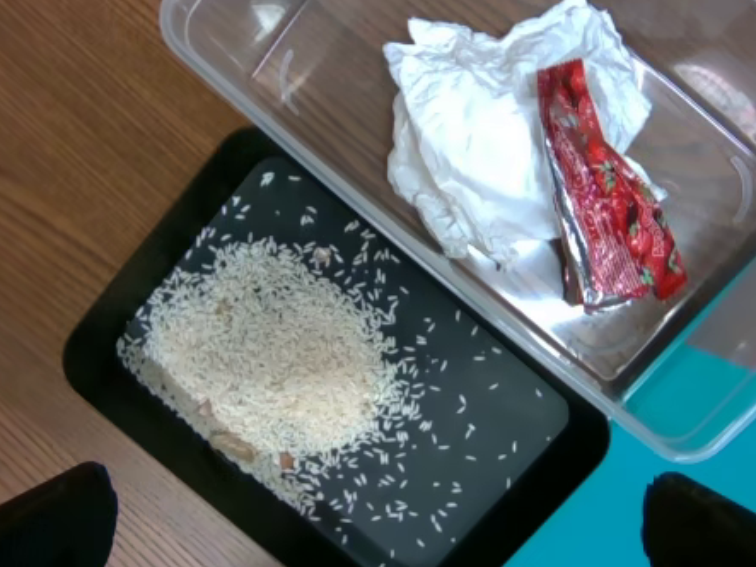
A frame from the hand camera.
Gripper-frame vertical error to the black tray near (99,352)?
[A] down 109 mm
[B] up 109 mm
A

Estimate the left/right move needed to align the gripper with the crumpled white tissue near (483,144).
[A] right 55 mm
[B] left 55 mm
A

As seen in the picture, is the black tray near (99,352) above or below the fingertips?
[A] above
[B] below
A

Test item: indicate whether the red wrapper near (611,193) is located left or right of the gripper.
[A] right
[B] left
A

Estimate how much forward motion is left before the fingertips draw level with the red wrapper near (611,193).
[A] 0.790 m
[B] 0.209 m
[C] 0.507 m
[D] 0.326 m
B

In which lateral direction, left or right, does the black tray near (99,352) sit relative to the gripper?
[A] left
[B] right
A

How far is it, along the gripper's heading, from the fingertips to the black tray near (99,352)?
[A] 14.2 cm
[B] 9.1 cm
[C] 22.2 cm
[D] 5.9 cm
C

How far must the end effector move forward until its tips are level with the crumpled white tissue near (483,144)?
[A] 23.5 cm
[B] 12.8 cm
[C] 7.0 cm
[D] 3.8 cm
A

